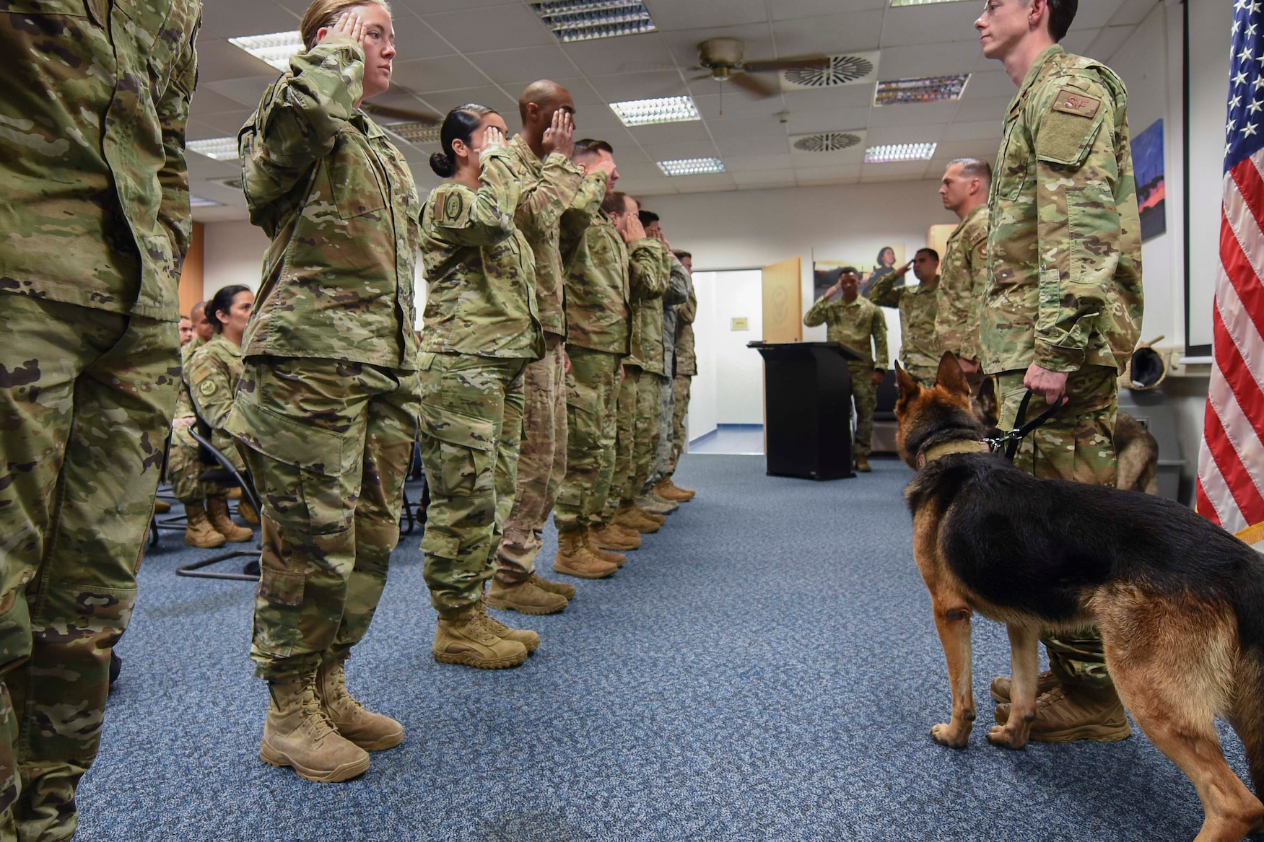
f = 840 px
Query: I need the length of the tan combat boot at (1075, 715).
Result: 0.32 m
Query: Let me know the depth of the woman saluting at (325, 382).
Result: 1.74 m
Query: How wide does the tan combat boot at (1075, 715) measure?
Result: 0.13 m
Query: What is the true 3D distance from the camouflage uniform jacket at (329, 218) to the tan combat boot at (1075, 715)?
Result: 2.02 m
